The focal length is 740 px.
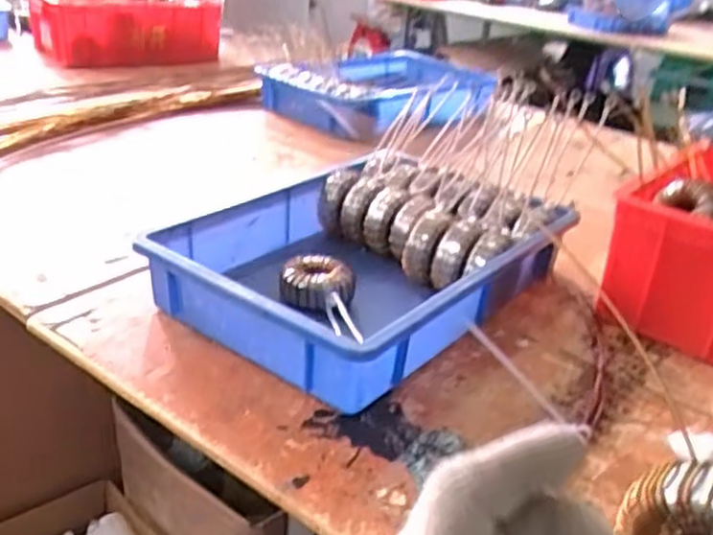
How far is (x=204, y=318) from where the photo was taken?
2.293 ft

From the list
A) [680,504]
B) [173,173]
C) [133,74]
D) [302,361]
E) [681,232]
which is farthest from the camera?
[133,74]

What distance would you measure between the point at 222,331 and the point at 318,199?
24.0cm

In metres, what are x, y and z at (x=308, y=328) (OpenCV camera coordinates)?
(-0.038, 0.048, 0.585)

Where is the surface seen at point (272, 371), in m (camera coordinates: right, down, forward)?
(-0.077, 0.095, 0.675)

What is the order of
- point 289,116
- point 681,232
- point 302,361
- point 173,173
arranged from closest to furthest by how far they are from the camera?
point 302,361 < point 681,232 < point 173,173 < point 289,116

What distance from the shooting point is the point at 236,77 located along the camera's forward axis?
1587 mm

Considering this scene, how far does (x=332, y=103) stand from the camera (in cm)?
128.8

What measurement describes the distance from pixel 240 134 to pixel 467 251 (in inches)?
25.34

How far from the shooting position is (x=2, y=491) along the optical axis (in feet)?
3.263

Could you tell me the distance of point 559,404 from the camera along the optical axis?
661mm

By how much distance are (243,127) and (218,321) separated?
68.7 centimetres

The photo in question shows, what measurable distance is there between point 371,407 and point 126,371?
0.226m

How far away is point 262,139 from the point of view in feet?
4.170

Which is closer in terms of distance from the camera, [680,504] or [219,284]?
[680,504]

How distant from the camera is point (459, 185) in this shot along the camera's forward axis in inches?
33.99

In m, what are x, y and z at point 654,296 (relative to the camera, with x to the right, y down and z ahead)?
(0.300, 0.029, 0.742)

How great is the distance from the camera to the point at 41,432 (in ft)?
3.175

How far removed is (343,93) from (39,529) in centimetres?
83.7

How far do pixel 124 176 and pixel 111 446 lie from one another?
38.9 cm

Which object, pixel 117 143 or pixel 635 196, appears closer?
pixel 635 196

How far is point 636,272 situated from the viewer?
2.445 ft
